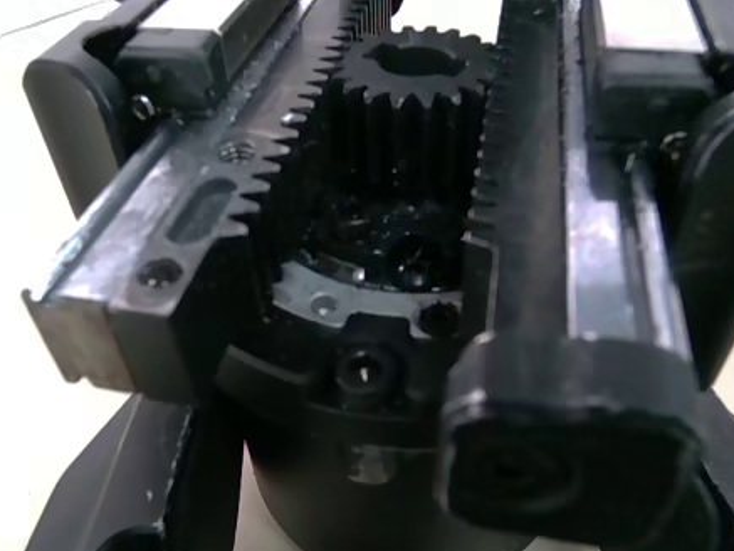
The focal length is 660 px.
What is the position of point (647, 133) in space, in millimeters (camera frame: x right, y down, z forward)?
(23, -12, 56)

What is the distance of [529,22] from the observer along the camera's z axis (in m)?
0.068

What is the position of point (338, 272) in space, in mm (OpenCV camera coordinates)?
(-3, 0, 66)

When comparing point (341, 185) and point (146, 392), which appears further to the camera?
point (341, 185)

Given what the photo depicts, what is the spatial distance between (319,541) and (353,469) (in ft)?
0.063

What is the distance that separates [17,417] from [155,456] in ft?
0.180

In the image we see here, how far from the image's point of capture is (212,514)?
7.0cm

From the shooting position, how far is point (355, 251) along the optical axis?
0.067 meters

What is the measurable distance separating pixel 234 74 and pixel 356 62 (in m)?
0.015

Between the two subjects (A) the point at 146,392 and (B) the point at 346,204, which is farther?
(B) the point at 346,204

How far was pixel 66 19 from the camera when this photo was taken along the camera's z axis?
0.244 m

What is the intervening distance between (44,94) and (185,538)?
1.64 inches

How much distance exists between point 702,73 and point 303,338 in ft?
0.131

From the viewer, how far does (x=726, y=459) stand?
0.214 feet

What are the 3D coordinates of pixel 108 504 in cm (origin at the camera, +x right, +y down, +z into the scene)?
(-2.4, 2.1, 5.9)

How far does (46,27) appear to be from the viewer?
238 millimetres

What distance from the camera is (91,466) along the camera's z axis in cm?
6.4

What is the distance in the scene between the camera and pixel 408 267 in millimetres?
67

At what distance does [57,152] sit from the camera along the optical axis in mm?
60

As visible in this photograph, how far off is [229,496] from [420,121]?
47mm
